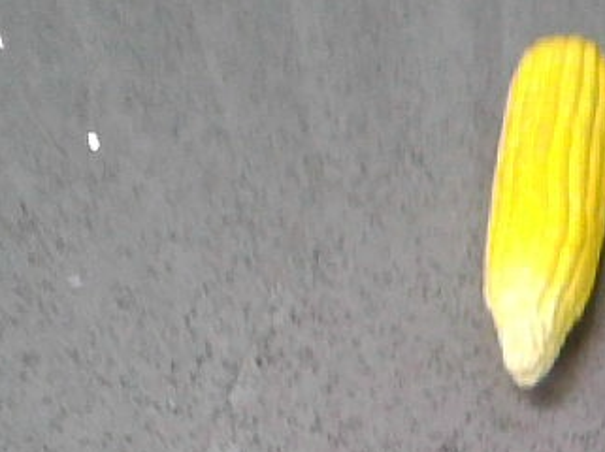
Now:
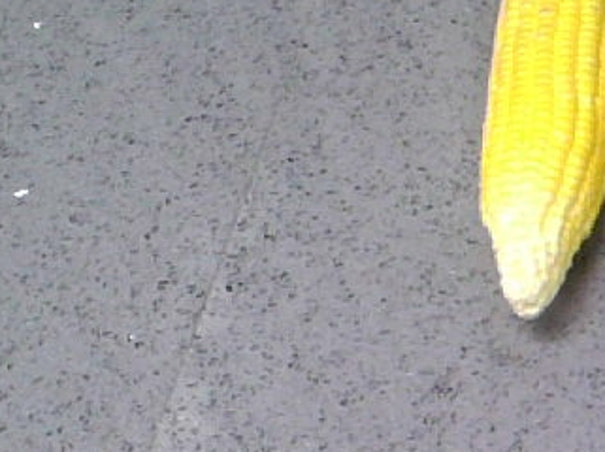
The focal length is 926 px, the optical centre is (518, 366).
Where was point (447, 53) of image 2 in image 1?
[455, 166]
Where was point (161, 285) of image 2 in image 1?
[198, 360]
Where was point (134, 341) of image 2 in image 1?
[173, 408]
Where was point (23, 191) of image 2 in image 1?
[76, 279]
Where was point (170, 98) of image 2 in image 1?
[209, 202]
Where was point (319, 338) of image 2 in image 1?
[339, 405]
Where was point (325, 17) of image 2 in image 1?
[347, 136]
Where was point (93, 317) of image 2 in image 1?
[136, 387]
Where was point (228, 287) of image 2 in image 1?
[259, 361]
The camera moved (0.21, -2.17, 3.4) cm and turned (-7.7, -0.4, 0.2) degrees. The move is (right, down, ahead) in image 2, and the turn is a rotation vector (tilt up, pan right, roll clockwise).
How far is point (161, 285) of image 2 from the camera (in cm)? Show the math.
Same point in image 1: (198, 360)
Lens distortion: small
With the camera's turn undone = (198, 360) rotated by (7.7, 0.4, -0.2) degrees = (202, 236)
Disparity in y = 236 - 285 = -49 px
Pixels from centre = 236 - 366 = -130 px
Depth = (focal length * move down - pixels from centre * move ahead) / disparity = (926 * (-2.17) - (-130) * 3.4) / (-49) = (-2009.42 - (-442)) / (-49) = -1567.42 / (-49) = 32.0 cm
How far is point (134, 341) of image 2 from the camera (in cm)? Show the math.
Same point in image 1: (173, 408)
Lens distortion: small
With the camera's turn undone = (173, 408) rotated by (7.7, 0.4, -0.2) degrees = (179, 285)
Disparity in y = 285 - 341 = -56 px
Pixels from centre = 285 - 366 = -81 px
Depth = (focal length * move down - pixels from centre * move ahead) / disparity = (926 * (-2.17) - (-81) * 3.4) / (-56) = (-2009.42 - (-275.4)) / (-56) = -1734.02 / (-56) = 31.0 cm
